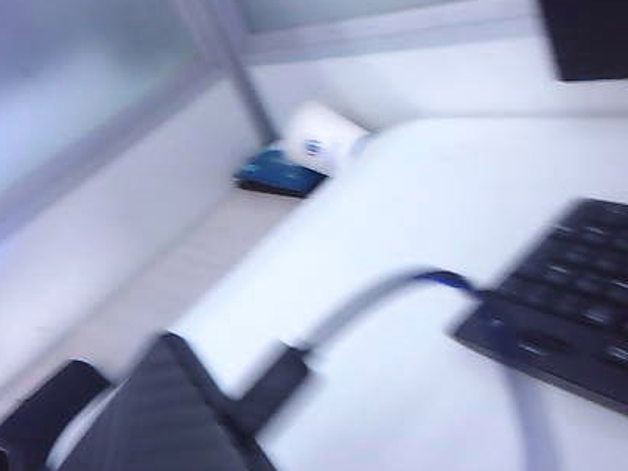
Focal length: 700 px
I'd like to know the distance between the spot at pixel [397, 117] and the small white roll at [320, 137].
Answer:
~8.1 centimeters
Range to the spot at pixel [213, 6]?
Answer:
~80.8 centimeters
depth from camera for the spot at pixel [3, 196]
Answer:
~70.0 centimeters
